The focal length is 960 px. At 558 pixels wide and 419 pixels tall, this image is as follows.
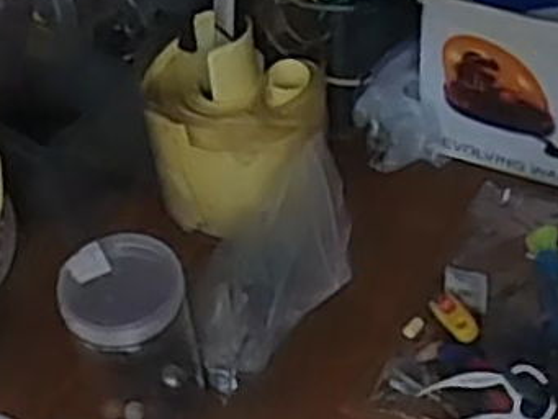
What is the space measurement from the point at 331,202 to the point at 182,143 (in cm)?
12.0

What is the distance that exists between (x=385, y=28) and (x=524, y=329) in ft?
0.825

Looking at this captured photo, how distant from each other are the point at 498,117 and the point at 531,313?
5.83 inches

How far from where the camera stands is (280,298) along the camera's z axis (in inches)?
21.59

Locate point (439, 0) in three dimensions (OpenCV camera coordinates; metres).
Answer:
(0.103, -0.134, 0.613)

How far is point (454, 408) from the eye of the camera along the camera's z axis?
21.82 inches

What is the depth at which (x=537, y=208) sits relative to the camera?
644 millimetres

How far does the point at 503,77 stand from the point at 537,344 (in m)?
0.179

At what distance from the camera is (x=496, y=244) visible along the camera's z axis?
2.011ft

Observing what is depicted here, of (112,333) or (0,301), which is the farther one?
(0,301)

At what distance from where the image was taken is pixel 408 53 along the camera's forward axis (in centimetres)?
66.6

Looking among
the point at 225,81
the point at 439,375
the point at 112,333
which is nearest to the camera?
the point at 112,333

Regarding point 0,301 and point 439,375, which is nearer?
point 439,375

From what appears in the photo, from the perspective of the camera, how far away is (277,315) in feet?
1.801

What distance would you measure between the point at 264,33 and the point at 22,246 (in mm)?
223

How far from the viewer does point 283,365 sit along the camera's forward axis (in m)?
0.596

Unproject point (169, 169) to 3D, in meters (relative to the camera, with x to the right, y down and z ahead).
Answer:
(-0.072, -0.026, 0.631)

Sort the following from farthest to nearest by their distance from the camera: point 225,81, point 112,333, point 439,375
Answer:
point 225,81
point 439,375
point 112,333

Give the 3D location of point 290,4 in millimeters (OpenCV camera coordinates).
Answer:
(8, -140, 653)

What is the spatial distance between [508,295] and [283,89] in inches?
7.75

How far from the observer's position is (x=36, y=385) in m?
0.593

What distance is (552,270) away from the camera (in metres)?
0.627
